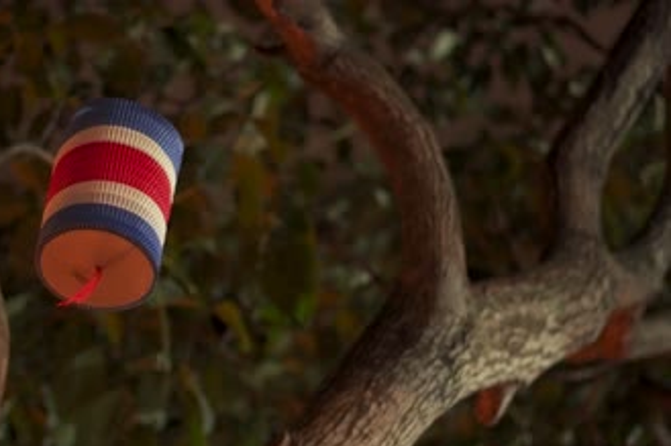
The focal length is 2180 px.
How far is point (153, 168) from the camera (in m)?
2.697
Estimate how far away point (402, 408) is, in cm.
315.4
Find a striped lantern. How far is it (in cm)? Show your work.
Location: (109, 206)
Edge pixels: (86, 306), (131, 102)
Size in pixels = √((131 − 86)² + (306 − 102)²) = 209 px
True size ≈ 25.0 cm
Distance from the camera = focal length × true size ÷ size in pixels = 2180 × 25.0 ÷ 209 = 260.8 cm
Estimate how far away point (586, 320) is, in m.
3.551
